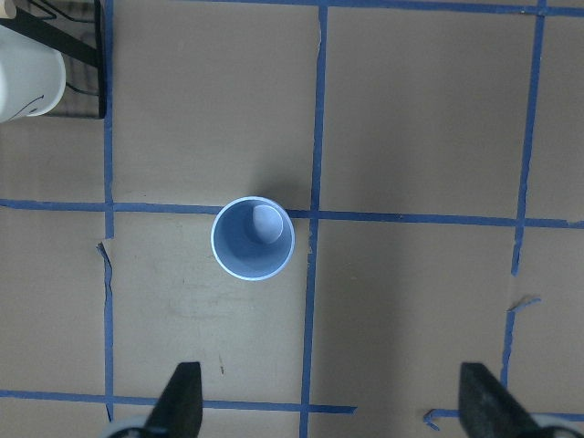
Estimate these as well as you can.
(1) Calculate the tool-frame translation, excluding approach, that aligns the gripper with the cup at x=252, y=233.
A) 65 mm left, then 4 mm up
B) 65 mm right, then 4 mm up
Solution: A
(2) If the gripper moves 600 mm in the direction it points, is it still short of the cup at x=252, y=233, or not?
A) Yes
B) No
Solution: B
